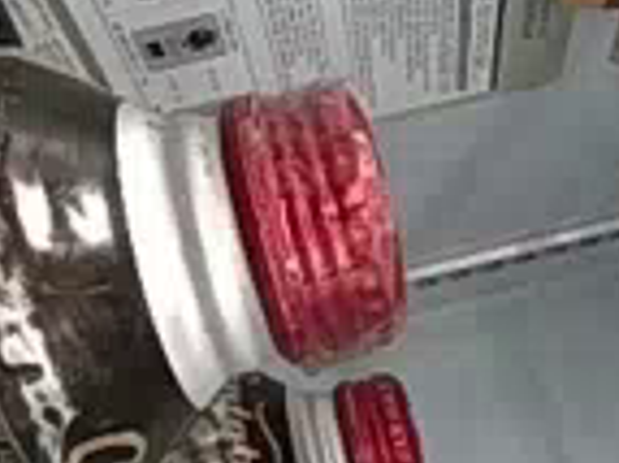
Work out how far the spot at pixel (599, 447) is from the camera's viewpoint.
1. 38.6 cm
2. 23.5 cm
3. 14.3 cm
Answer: 1. 38.6 cm
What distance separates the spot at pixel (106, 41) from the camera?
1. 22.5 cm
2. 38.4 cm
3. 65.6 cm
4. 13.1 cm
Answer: 1. 22.5 cm
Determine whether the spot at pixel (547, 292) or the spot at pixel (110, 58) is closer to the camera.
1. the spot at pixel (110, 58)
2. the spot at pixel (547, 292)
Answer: 1. the spot at pixel (110, 58)
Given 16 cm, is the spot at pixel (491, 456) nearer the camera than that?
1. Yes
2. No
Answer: 2. No
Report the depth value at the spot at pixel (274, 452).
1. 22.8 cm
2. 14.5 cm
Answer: 1. 22.8 cm
